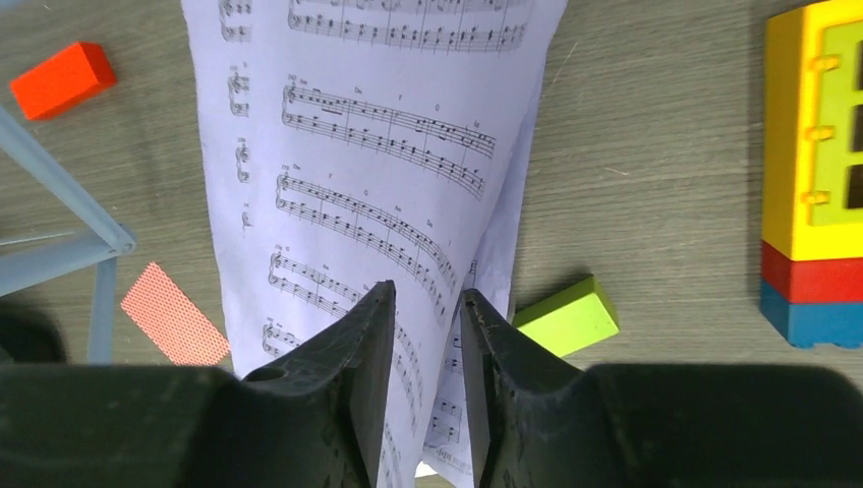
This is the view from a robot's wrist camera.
**Would a person carrying the red block at (813,282) over to the green block at (570,320) have to move it toward the right or the left side of the photo?**
left

**Would the gripper's fingertips be past the green block at (570,320) after a 7.3 cm push forward? Write 1 for yes and 0 for no.**
1

